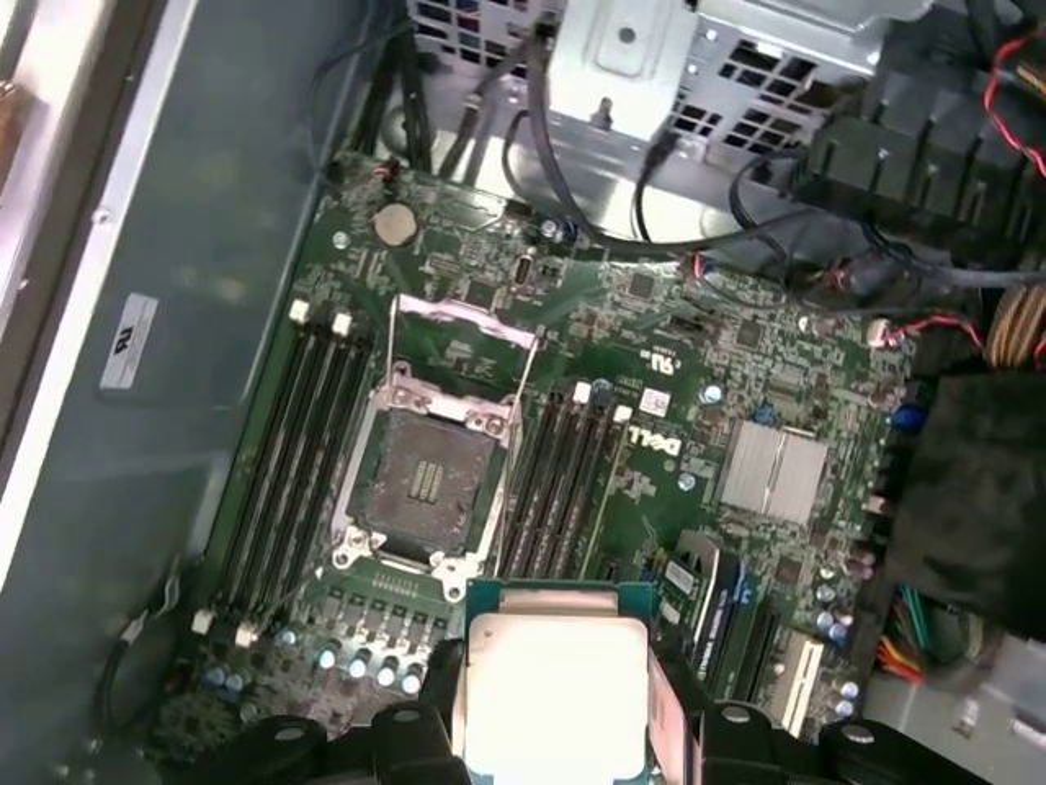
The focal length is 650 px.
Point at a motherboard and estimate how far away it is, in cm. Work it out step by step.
Pixel: (496, 399)
Opposite edges: (238, 451), (852, 628)
Apparent size = √((852 - 238)² + (628 - 451)²) = 639 px
Real size ≈ 30.9 cm
Distance from the camera = focal length × real size / apparent size = 650 × 30.9 / 639 = 31.4 cm
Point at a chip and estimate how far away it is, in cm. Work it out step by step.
Pixel: (433, 462)
Opposite edges: (410, 541), (444, 422)
Apparent size = √((444 - 410)² + (541 - 422)²) = 124 px
Real size ≈ 5.9 cm
Distance from the camera = focal length × real size / apparent size = 650 × 5.9 / 124 = 30.9 cm
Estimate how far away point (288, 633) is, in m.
0.300
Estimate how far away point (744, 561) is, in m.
0.318
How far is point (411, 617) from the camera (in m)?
0.310
